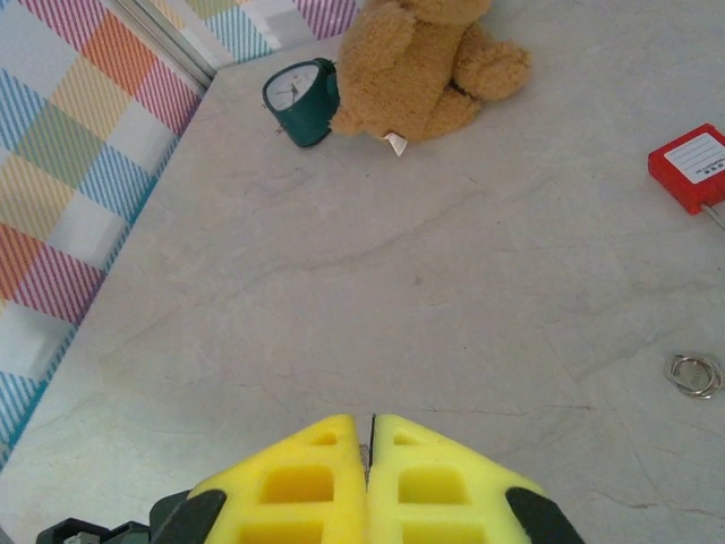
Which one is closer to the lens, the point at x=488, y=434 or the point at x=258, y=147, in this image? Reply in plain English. Between the point at x=488, y=434 and the point at x=258, y=147, the one more in the foreground is the point at x=488, y=434.
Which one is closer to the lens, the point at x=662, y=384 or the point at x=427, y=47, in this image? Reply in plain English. Between the point at x=662, y=384 and the point at x=427, y=47, the one more in the foreground is the point at x=662, y=384.
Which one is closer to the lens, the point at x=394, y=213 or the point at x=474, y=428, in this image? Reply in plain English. Between the point at x=394, y=213 and the point at x=474, y=428, the one more in the foreground is the point at x=474, y=428.
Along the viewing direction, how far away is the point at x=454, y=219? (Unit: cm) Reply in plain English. From the lens, the point at x=454, y=219 is about 37.2 cm away.
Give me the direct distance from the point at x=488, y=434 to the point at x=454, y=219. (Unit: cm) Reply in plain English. Measured point to point, the point at x=488, y=434 and the point at x=454, y=219 are 17.2 cm apart.
